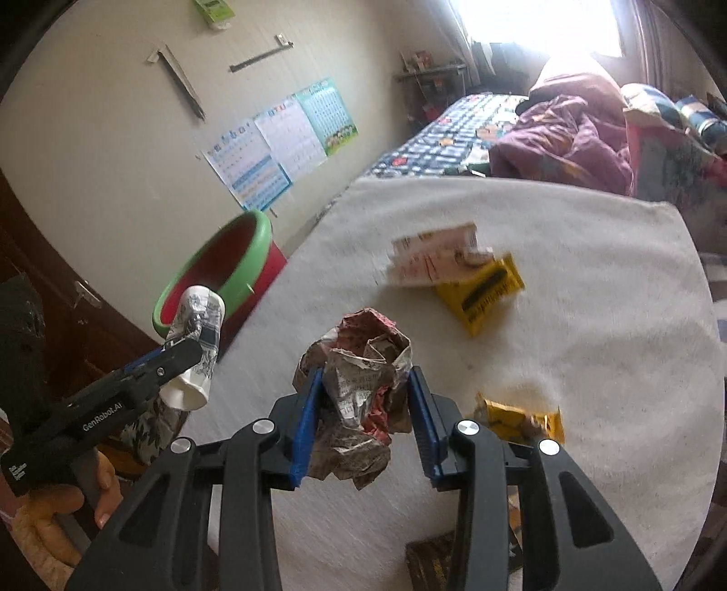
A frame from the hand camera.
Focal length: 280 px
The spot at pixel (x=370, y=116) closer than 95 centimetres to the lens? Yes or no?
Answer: No
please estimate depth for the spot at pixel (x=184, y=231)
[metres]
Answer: 1.328 metres
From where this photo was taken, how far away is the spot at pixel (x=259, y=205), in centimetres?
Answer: 164.4 centimetres
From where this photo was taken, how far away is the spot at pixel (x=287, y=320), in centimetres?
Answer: 30.8 centimetres
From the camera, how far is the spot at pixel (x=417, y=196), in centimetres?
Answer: 35.9 centimetres
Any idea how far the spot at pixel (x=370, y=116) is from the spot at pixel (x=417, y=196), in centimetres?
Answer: 226.8 centimetres
